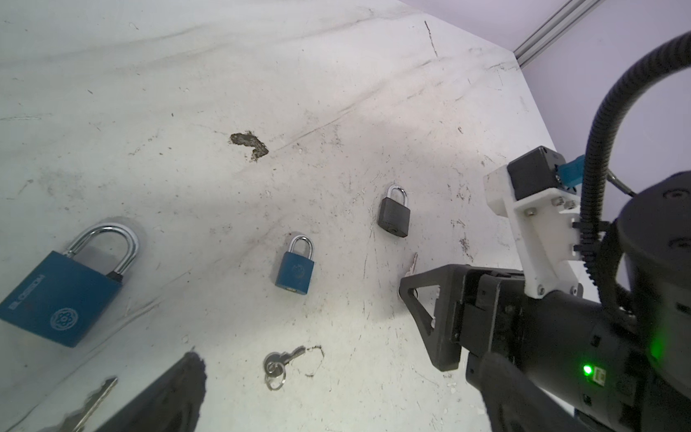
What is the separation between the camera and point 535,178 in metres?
0.182

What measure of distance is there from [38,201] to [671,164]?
782mm

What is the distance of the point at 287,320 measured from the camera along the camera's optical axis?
0.679 feet

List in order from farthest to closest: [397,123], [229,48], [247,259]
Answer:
[397,123]
[229,48]
[247,259]

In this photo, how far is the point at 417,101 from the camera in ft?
1.233

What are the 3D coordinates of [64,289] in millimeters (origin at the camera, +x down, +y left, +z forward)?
(36, 148, 147)

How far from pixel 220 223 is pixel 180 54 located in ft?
0.477

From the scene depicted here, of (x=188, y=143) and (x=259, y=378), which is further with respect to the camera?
(x=188, y=143)

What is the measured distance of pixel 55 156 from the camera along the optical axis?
6.89 inches

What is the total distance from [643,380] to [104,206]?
0.301 m

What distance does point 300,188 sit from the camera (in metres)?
0.248

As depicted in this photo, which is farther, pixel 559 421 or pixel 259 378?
pixel 259 378

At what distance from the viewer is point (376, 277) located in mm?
255

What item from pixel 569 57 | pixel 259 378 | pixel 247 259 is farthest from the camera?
pixel 569 57

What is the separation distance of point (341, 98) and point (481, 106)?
0.274m

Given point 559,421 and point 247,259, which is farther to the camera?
point 247,259

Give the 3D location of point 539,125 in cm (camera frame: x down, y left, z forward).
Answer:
(-16.5, -38.0, 54.0)

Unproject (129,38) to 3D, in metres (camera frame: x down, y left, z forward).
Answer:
(-0.133, 0.173, 0.221)

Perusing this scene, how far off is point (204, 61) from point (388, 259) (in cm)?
23.6

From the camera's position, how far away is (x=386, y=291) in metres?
0.255

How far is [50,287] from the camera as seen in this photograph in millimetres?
145

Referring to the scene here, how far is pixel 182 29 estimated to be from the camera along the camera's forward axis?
0.245 meters

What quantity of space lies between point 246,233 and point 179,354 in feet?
0.273
